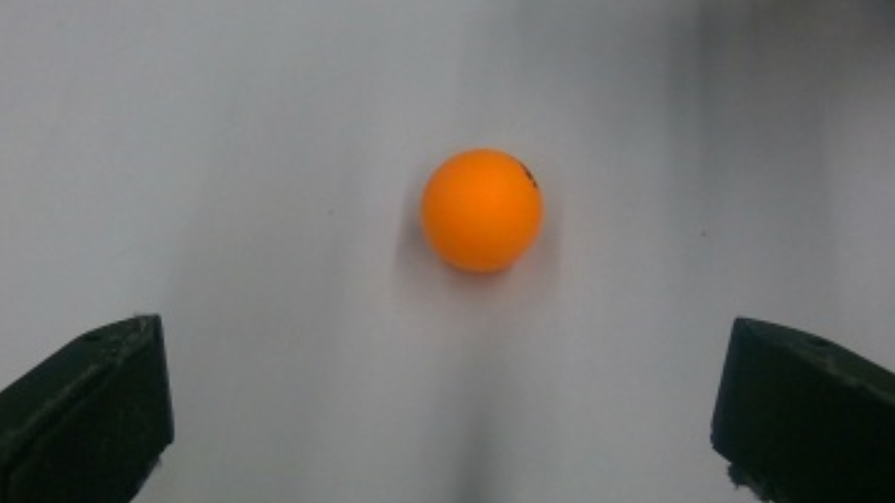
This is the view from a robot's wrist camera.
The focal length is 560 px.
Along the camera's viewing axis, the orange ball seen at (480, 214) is 172 millimeters out.
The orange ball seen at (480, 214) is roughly 38 millimeters across.
